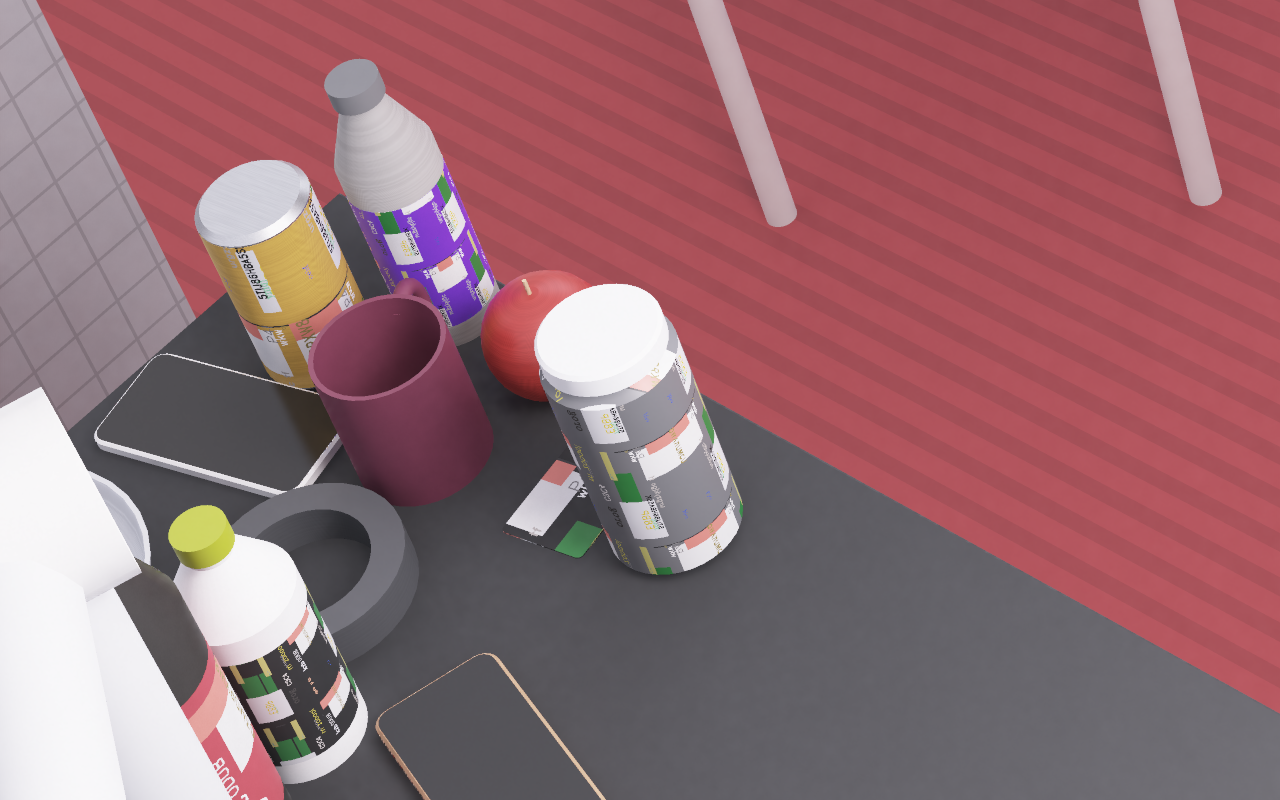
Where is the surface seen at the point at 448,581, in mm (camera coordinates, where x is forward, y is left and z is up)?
(2254, 101, -95)

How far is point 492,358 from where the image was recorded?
229.6 centimetres

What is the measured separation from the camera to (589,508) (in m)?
2.261

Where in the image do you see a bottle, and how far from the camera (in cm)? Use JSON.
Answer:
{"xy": [407, 199], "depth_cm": 229.8}

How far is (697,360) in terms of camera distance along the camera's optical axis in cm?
369.1

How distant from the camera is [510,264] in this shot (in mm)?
3840

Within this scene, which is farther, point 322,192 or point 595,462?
point 322,192

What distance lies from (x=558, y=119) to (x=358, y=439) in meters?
1.713

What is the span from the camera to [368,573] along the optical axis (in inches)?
88.21

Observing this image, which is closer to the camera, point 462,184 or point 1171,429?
point 1171,429

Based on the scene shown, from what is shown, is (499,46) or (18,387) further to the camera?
(499,46)

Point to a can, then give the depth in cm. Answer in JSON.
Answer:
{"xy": [276, 261], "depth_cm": 231.0}

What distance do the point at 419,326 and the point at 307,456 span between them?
0.332 feet

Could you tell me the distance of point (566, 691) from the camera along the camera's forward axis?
2.179m

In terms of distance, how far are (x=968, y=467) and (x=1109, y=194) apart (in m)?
0.319

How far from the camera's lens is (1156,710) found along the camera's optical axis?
2.065 metres

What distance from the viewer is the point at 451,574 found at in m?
2.257

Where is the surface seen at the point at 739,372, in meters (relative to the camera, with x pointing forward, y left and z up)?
(3.667, -0.085, 0.024)

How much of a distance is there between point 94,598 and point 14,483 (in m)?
0.076
